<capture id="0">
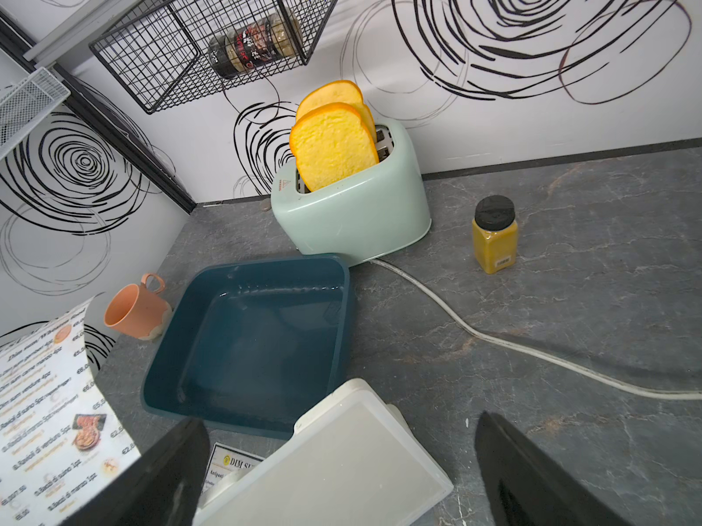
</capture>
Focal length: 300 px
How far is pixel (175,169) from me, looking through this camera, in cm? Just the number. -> 82.7
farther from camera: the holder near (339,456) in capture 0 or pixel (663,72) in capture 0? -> pixel (663,72) in capture 0
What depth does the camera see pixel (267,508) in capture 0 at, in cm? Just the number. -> 22.6
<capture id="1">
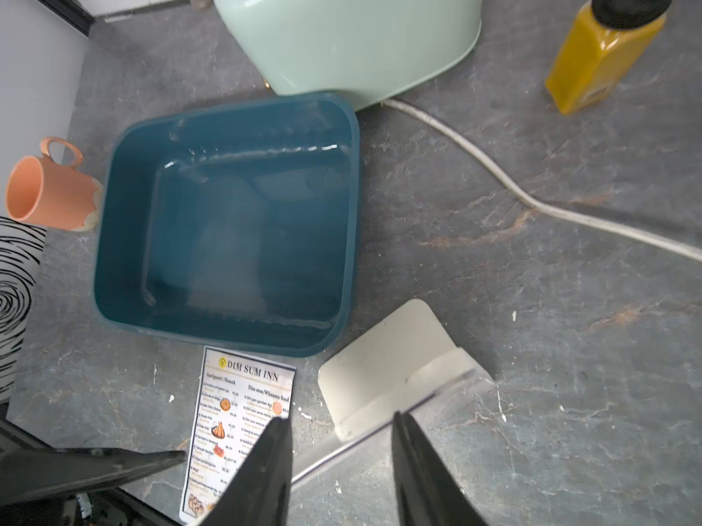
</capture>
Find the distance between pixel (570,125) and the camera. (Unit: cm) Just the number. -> 29.2
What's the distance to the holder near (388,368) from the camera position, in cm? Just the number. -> 31.1
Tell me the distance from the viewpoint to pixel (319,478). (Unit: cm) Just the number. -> 32.8
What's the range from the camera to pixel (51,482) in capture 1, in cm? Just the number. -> 14.0
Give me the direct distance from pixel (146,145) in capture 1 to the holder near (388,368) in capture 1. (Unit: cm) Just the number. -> 42.1
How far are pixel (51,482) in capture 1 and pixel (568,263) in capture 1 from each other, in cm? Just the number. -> 38.9
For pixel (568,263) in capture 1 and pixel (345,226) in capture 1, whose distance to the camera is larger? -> pixel (345,226) in capture 1
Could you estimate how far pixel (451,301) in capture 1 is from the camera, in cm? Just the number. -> 30.7
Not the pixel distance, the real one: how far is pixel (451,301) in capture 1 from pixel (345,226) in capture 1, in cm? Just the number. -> 14.0
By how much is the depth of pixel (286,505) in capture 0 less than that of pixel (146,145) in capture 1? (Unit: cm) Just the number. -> 16.6
